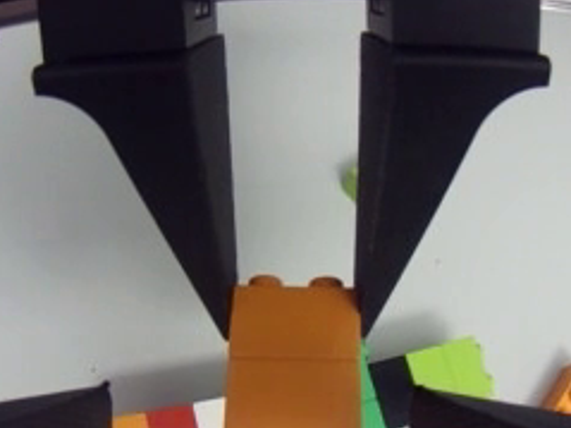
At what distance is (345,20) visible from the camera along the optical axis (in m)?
0.39

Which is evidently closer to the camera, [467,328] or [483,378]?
[483,378]

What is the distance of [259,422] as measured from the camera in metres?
0.12

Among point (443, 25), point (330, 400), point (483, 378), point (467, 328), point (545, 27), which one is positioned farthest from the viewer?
point (545, 27)

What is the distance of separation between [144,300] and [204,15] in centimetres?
17.6

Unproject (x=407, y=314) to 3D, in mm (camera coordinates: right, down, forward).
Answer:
(64, 52, 277)

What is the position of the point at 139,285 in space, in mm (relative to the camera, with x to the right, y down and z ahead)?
(-72, 35, 260)

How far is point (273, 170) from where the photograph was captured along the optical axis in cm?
30.8

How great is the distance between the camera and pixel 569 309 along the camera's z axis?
0.30m

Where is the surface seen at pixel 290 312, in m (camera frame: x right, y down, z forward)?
(0.001, 0.024, 0.130)

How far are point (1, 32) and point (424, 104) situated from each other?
0.34 m

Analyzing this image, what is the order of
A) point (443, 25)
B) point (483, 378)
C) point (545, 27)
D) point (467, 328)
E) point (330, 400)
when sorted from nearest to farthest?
point (443, 25) < point (330, 400) < point (483, 378) < point (467, 328) < point (545, 27)

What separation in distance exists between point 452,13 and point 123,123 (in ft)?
0.21

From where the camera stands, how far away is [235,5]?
0.38 m

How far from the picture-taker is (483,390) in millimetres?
230

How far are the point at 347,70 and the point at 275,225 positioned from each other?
135mm

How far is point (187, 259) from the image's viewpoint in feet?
0.39

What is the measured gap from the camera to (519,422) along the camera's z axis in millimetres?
71

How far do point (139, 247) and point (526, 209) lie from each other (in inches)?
9.43

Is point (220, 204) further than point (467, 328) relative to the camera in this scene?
No

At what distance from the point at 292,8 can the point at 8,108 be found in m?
0.21

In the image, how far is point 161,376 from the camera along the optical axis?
239 millimetres
